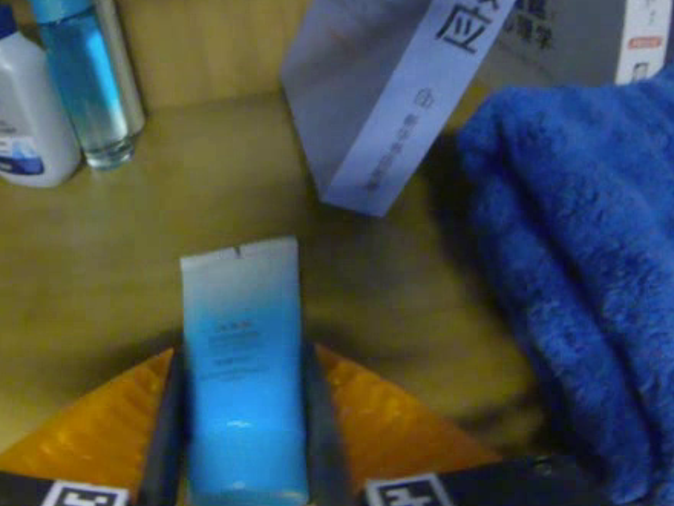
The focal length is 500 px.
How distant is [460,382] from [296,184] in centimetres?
13.9

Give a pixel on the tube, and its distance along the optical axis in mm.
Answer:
[242,373], 131 mm

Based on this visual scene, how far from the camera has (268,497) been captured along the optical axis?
0.108 m

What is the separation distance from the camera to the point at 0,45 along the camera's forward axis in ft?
0.611

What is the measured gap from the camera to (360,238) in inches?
8.42

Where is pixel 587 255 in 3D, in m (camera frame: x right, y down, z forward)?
(0.066, 0.003, 0.121)

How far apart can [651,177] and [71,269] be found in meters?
0.228

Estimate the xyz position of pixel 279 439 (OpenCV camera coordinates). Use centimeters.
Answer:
(-1.2, 5.4, 11.8)

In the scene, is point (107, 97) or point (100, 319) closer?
point (100, 319)

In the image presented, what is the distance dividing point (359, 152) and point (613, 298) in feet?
0.389

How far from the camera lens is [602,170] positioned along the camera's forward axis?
130mm

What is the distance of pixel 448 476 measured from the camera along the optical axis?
0.077 metres

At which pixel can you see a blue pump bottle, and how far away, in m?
(80, 42), 0.212 m

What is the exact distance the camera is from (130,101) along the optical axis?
0.275m

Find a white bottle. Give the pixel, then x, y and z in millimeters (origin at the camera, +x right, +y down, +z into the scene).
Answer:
[8, 95], at (-163, -85, 199)

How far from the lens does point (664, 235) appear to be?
0.114 m

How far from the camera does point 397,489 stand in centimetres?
7.4

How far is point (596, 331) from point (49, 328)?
189 millimetres

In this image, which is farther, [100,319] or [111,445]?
[100,319]

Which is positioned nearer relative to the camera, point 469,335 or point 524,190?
point 524,190
